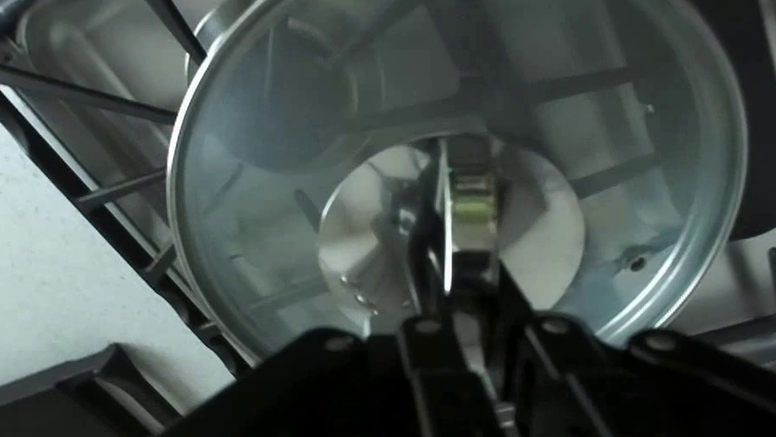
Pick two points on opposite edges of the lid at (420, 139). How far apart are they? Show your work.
Actual size ≈ 17.5 cm
Edge pixels: (171, 149), (744, 127)
Apparent size = sqrt((744 - 171)^2 + (149 - 127)^2) = 573 px
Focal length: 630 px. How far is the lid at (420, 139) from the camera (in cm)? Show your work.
Depth = focal length * actual size / apparent size = 630 * 17.5 / 573 = 19.2 cm
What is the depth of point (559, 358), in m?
0.116
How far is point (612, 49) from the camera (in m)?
0.185
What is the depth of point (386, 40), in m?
0.187
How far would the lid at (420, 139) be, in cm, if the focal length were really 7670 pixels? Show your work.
Depth = focal length * actual size / apparent size = 7670 * 17.5 / 573 = 234.2 cm
